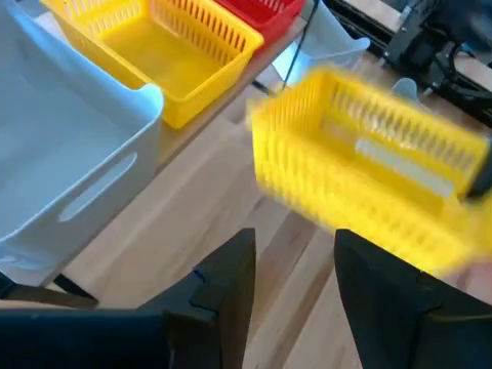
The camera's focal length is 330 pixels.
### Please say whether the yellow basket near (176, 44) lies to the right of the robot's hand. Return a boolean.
False

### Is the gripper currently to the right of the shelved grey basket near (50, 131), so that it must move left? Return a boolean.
True

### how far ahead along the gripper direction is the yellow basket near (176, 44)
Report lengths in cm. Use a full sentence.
The remaining forward travel before the fingers are even with the yellow basket near (176, 44) is 31.1 cm.

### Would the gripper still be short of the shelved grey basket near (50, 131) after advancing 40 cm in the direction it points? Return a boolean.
False

